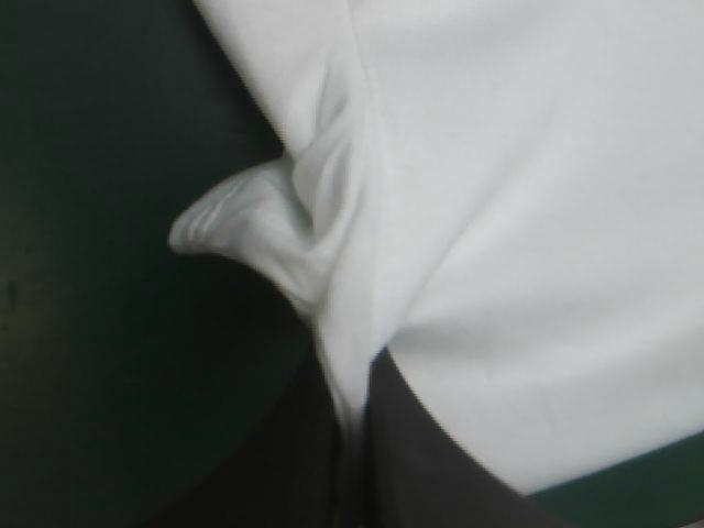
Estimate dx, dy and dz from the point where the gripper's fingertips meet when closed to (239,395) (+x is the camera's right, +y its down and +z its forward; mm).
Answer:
(-42, 28, 83)

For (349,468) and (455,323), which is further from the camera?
(455,323)

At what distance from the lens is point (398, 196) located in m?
0.184

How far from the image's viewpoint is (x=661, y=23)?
0.646ft

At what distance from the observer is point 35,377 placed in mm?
187

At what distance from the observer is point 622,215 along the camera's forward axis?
0.675 feet

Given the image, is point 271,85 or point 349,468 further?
point 271,85

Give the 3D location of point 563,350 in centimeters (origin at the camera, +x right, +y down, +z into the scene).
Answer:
(8.3, 4.4, 21.0)

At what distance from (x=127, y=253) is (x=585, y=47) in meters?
0.176

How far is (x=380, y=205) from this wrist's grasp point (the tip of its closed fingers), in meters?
0.075

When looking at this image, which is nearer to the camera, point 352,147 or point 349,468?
point 349,468

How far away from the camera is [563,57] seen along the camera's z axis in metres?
0.194

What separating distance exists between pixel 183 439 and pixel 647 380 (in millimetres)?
182

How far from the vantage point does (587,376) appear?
0.703 feet

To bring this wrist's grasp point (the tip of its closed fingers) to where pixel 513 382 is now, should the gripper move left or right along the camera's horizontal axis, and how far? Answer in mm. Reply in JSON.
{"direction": "right", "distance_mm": 61}

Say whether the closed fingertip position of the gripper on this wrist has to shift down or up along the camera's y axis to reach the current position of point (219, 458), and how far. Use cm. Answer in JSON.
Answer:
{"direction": "down", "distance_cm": 5.1}

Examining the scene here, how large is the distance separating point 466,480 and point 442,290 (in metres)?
0.124

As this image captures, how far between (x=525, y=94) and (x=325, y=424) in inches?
5.87

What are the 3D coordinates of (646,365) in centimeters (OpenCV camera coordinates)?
(11.9, 5.1, 21.9)

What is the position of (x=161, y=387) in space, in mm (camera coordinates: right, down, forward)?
(-67, 54, 197)

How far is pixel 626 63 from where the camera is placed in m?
0.198

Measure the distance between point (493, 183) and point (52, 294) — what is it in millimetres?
156

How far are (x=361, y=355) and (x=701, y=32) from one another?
0.603 ft

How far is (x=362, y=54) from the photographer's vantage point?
0.595ft

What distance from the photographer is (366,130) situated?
0.182 metres
